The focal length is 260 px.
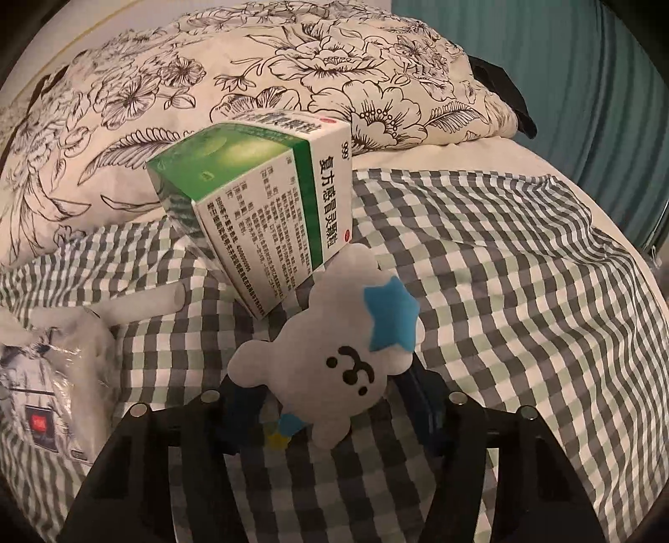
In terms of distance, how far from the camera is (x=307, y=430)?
9.0 centimetres

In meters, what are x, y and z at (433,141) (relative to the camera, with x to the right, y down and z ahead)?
(0.120, -0.168, 0.263)

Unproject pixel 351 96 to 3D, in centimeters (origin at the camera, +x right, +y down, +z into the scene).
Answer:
(1.7, -17.9, 20.4)

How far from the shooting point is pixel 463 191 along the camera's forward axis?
0.186m

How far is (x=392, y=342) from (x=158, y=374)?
0.110m

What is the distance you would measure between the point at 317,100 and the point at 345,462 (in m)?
0.263

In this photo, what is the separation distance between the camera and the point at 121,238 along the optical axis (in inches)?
6.61

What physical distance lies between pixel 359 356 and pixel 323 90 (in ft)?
0.781

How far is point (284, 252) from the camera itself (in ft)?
0.360

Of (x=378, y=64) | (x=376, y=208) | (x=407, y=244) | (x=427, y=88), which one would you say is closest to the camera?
(x=407, y=244)

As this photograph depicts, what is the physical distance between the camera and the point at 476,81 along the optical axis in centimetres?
29.3

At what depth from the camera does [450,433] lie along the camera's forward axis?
0.063 m

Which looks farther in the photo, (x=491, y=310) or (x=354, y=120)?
(x=354, y=120)

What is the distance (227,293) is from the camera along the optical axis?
13.2cm

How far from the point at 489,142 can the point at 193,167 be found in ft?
1.336

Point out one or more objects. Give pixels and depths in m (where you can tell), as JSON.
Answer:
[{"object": "floral pillow", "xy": [126, 125]}, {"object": "flat felt bear", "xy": [335, 368], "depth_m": 0.073}, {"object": "glossy green-and-white medicine box", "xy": [268, 213], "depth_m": 0.091}]

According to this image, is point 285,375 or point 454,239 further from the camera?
point 454,239

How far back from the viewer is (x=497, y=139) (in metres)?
0.321
